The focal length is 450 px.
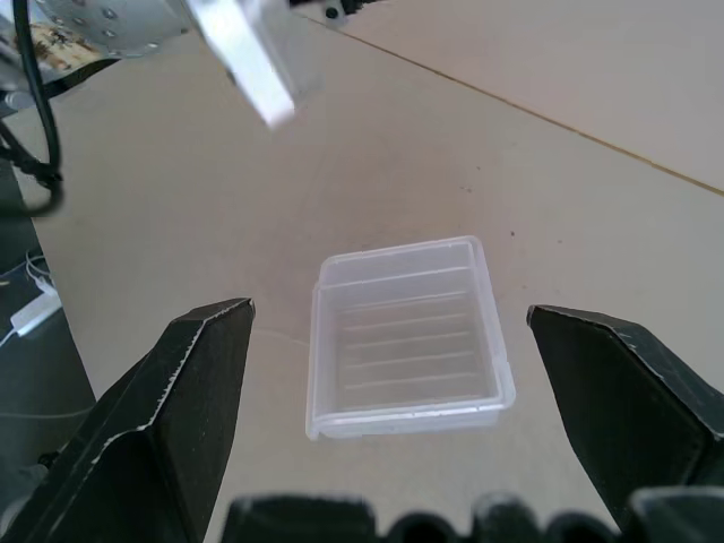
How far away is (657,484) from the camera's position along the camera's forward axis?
65 mm

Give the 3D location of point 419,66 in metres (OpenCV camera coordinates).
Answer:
(0.062, -0.203, 0.437)

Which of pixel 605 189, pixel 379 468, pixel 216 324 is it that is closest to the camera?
pixel 216 324

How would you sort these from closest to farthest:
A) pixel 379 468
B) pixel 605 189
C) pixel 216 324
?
pixel 216 324
pixel 379 468
pixel 605 189

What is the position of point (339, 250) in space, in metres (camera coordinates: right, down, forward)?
(-0.012, -0.015, 0.325)

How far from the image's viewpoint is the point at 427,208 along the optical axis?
32.7 cm

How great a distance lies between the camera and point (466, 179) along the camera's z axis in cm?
33.4

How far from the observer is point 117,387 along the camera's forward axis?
64mm

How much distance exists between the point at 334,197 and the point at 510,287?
0.16m

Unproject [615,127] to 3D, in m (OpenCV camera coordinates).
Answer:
(0.195, -0.109, 0.330)

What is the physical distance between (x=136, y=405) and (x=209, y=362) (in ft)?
0.06

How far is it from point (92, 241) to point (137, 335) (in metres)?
0.13

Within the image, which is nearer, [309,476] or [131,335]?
[309,476]

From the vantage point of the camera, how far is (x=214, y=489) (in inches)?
2.95

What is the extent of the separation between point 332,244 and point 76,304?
214 millimetres

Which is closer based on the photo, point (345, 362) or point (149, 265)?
point (345, 362)

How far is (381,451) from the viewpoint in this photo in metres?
0.24

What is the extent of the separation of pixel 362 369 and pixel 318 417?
0.04m

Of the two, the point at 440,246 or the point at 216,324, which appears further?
the point at 440,246

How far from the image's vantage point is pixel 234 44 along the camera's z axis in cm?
12.9

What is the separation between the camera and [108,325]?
0.34 meters

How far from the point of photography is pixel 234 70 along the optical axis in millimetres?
134

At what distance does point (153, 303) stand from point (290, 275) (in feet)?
0.36
